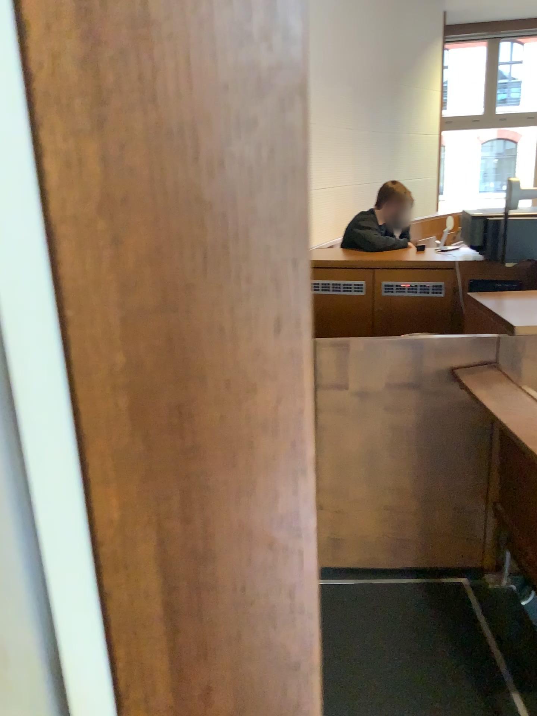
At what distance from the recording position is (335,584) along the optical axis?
2066mm

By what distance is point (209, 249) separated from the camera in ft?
0.84

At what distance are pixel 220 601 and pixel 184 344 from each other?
0.14 meters

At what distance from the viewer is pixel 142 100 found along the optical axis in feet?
0.77

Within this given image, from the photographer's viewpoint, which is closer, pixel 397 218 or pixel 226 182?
pixel 226 182

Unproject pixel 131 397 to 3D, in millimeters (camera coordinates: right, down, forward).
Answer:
(-62, 21, 270)

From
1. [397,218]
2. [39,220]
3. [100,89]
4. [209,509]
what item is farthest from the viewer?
[397,218]

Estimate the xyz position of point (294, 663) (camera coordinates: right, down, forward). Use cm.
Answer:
(1, 17, 33)

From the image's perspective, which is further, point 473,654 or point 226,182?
point 473,654

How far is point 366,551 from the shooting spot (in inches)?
83.0

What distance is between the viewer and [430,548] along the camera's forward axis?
2086 millimetres

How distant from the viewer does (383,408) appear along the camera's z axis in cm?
195

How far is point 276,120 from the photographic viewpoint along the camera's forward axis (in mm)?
247

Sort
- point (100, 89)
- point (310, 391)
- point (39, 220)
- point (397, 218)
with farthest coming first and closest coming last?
point (397, 218)
point (310, 391)
point (39, 220)
point (100, 89)

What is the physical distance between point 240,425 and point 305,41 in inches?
6.7

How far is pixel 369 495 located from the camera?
2.04m

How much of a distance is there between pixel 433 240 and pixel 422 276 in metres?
0.39

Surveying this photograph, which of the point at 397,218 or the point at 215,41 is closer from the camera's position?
the point at 215,41

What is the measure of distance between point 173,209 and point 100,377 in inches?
3.2

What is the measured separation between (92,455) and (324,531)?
1937 millimetres

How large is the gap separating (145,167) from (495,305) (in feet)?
7.04

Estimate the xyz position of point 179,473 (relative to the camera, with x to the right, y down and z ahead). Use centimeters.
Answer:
(-4, 6, 28)

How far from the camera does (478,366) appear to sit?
186 centimetres
